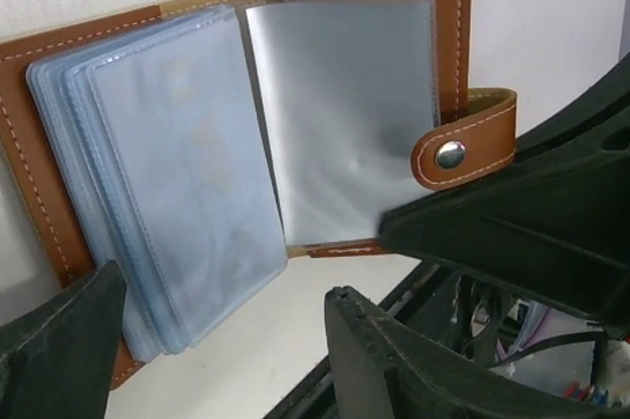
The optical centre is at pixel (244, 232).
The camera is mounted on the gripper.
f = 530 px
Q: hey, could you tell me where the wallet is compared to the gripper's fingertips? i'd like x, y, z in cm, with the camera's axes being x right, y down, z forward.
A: -0.7, -4.6, 0.9
